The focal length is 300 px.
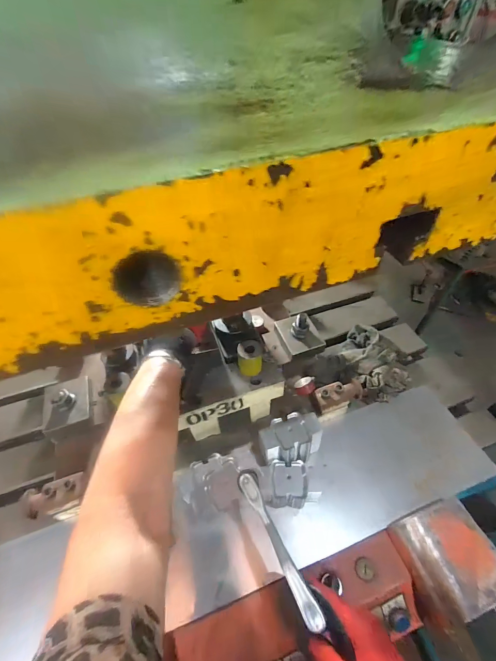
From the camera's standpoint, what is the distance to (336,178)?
0.142m

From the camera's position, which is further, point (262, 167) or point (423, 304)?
point (423, 304)

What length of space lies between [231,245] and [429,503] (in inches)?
21.61

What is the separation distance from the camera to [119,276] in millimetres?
139

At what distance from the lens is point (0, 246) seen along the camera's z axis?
11.5 cm

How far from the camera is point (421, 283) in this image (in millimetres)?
2070

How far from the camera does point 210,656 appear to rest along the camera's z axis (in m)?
0.376

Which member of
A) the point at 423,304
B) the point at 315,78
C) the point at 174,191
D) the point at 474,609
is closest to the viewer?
the point at 174,191

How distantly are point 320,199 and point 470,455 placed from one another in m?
0.613

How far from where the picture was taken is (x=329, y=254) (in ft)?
0.572

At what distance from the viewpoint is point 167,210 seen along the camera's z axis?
0.126 metres

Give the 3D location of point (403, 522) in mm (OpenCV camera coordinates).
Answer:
(248, 306, 456)

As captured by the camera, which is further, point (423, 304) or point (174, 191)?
point (423, 304)

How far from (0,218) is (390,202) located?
17.3 cm

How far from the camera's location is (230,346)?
540 mm

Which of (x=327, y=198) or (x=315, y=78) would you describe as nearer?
(x=327, y=198)

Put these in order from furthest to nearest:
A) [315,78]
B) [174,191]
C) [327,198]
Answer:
1. [315,78]
2. [327,198]
3. [174,191]

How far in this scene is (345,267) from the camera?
0.186 metres

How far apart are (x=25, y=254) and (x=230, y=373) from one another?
410 mm

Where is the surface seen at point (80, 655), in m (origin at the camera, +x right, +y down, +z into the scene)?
(-0.091, 0.178, 0.155)

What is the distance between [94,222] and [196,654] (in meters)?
0.542

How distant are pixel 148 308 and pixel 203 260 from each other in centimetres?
3.8

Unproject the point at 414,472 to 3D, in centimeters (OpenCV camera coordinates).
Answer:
(29.8, 25.4, 51.5)
